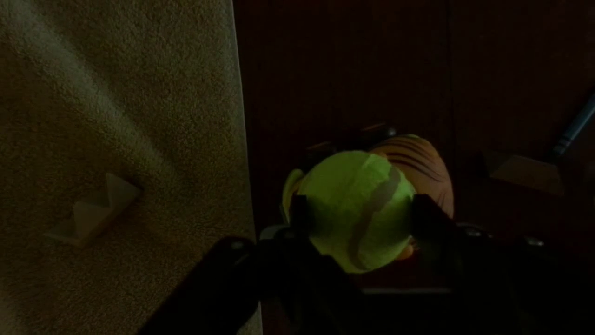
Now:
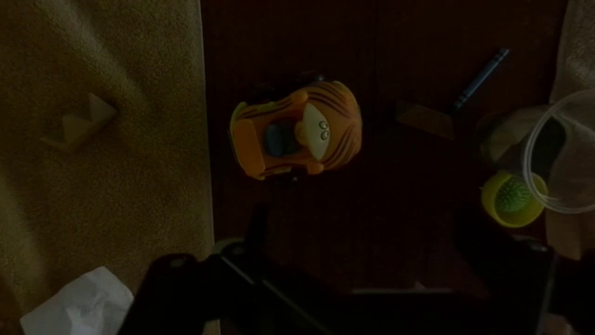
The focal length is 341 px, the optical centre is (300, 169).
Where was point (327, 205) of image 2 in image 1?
[404, 287]
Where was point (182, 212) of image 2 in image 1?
hidden
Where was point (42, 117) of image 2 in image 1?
[49, 204]
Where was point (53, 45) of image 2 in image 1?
[63, 117]
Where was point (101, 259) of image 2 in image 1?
out of view
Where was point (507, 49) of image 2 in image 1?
out of view
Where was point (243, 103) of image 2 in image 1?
[298, 171]
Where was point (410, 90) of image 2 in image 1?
[497, 137]
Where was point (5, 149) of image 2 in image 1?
[3, 248]
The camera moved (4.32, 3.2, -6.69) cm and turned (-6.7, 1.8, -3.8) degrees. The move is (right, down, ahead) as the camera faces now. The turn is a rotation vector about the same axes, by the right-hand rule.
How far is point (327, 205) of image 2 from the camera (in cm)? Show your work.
Match in image 1: (404, 287)
Lens distortion: small
Without the rotation = (404, 287) rotated by (6.7, -1.8, 3.8) degrees = (383, 249)
Parallax in x = 383 − 327 = 56 px
Pixels from centre = 383 − 300 = 83 px
Depth = (focal length × move right − pixels from centre × move ahead) ÷ parallax = (341 × 4.32 − 83 × (-6.69)) ÷ 56 = (1473.12 − (-555.27)) ÷ 56 = 2028.39 ÷ 56 = 36.2 cm
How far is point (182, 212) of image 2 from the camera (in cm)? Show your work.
Match in image 1: hidden, so can't triangulate
Estimated depth ≈ 34.2 cm
